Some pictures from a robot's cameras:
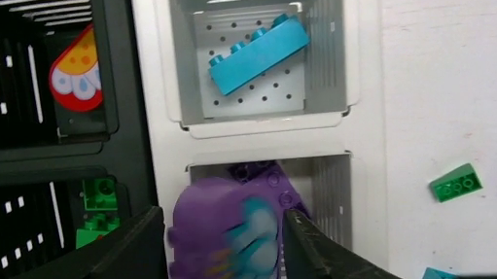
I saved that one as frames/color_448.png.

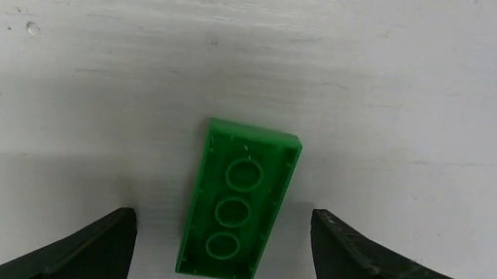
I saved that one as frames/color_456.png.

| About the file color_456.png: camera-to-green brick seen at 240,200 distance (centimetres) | 13.7 |
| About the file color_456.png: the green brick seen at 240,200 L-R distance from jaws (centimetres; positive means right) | 0.7 |
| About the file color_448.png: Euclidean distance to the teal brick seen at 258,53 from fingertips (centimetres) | 12.8 |
